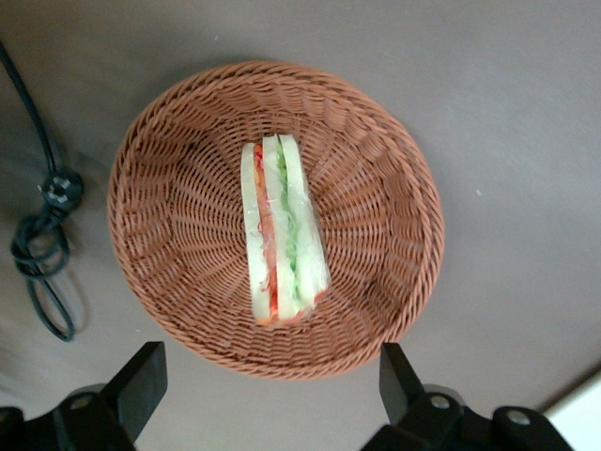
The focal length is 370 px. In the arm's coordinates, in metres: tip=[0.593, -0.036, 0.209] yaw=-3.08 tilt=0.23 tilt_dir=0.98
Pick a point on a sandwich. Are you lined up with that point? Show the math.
Sandwich: at (280, 232)
Where the gripper would land: (305, 254)
Offset right in the picture ≈ -0.019 m
Offset up in the picture ≈ 0.013 m
Picture right, in the arm's axes = (cos(yaw), sin(yaw)) = (cos(-3.08), sin(-3.08)) = (-0.998, -0.062)
Picture up, in the arm's axes = (-sin(yaw), cos(yaw)) = (0.062, -0.998)
Move = offset right × picture right + offset up × picture up = -0.019 × (-0.998, -0.062) + 0.013 × (0.062, -0.998) = (0.020, -0.012) m
Target = tip + move = (0.593, -0.036) + (0.020, -0.012) = (0.613, -0.048) m
Length of the move = √(0.020² + (-0.012)²) = 0.023 m
Lined up (within 0.02 m)? 0.023 ≥ 0.02, so no
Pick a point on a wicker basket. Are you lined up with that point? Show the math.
Wicker basket: at (394, 179)
Where the gripper would land: (305, 254)
Offset right in the picture ≈ 0.066 m
Offset up in the picture ≈ 0.041 m
Picture right, in the arm's axes = (cos(yaw), sin(yaw)) = (cos(-3.08), sin(-3.08)) = (-0.998, -0.062)
Picture up, in the arm's axes = (-sin(yaw), cos(yaw)) = (0.062, -0.998)
Move = offset right × picture right + offset up × picture up = 0.066 × (-0.998, -0.062) + 0.041 × (0.062, -0.998) = (-0.063, -0.045) m
Target = tip + move = (0.593, -0.036) + (-0.063, -0.045) = (0.530, -0.081) m
Length of the move = √((-0.063)² + (-0.045)²) = 0.077 m
Lined up (within 0.02 m)? 0.077 ≥ 0.02, so no
